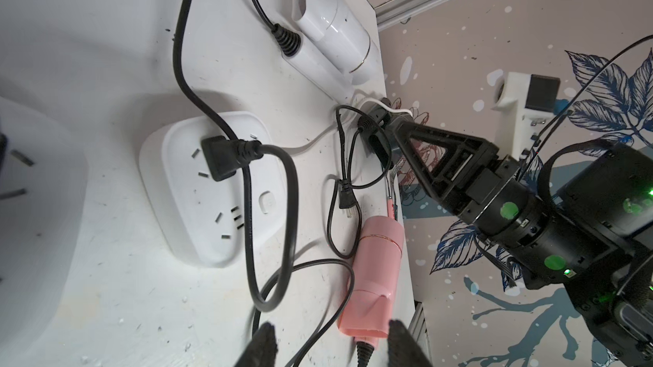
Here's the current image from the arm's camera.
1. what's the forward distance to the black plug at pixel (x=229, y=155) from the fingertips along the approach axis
~9.5 cm.
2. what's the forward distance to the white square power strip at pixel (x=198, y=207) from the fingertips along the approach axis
~7.9 cm.
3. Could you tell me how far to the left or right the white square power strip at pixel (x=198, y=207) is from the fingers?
Left: 8.3 cm.
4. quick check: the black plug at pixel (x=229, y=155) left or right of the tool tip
Left.
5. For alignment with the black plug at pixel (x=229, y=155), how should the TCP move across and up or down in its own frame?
Left: 6.4 cm / up: 2.7 cm.
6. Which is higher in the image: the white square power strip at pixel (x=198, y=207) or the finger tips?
The white square power strip at pixel (x=198, y=207).
